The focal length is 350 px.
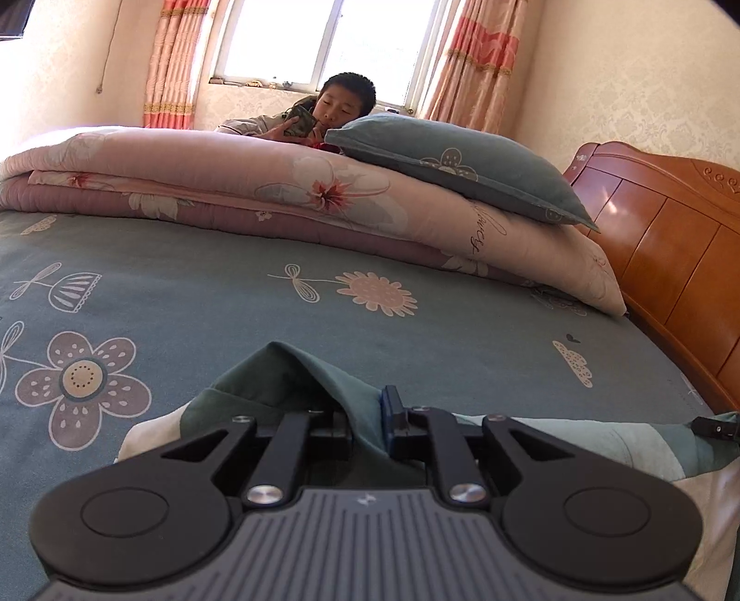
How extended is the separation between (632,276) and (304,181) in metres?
1.083

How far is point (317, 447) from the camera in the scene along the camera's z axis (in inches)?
3.77

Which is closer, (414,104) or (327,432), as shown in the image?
(327,432)

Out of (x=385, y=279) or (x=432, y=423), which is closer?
(x=432, y=423)

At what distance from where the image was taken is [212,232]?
2.159 ft

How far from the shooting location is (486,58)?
5.633 feet

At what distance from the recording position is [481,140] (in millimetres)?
781

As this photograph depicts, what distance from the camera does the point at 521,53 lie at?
1.741m

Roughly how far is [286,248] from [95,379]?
1.527 feet

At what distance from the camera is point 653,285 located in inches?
32.97

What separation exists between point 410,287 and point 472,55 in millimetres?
1998

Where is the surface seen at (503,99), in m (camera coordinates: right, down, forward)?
(0.889, -1.389, 1.812)

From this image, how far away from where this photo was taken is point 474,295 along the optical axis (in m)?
0.710

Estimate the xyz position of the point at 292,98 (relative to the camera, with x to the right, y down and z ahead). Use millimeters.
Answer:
(-472, -1368, 1876)

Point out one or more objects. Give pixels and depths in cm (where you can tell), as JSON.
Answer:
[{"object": "teal flowered sheet", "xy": [185, 305], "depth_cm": 42.6}, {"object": "rolled pink quilt", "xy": [277, 194], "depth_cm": 64.2}, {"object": "teal pillow", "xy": [458, 171], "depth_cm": 75.6}, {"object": "child", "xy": [342, 107], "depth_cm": 96.0}, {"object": "wooden headboard", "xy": [670, 250]}]

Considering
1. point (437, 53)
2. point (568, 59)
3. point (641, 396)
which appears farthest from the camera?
point (437, 53)

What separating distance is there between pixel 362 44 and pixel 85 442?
2.485 m

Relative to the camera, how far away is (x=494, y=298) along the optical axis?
28.55 inches
